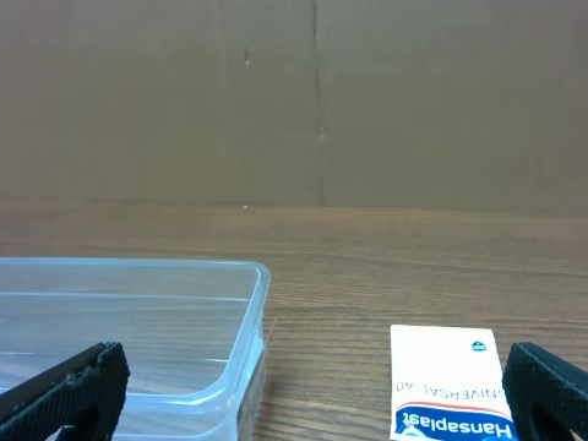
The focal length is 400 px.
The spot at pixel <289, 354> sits 35 centimeters from the camera.
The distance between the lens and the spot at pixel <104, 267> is 32 centimeters.
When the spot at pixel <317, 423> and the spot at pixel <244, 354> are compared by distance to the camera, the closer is the spot at pixel <244, 354>.
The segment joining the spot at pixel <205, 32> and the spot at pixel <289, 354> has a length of 46 centimeters.
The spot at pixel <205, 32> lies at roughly 57 centimeters from the camera.
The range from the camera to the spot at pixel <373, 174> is 60 centimeters.
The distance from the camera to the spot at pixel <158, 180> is 69 centimeters.
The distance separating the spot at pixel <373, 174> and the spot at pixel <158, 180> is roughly 36 centimeters.
